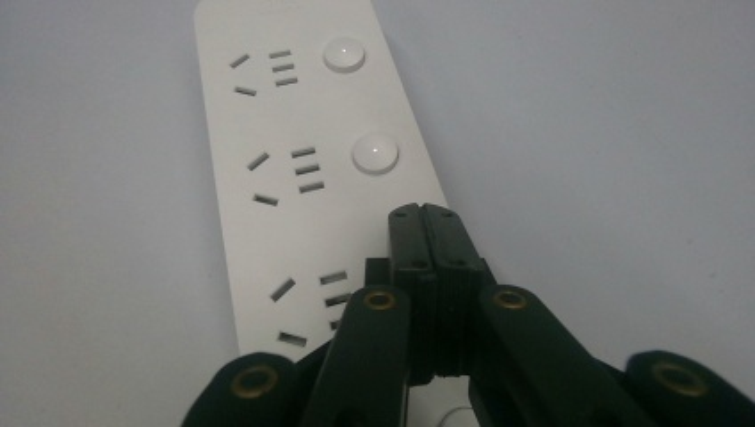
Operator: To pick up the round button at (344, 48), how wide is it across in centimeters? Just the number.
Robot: 1.4
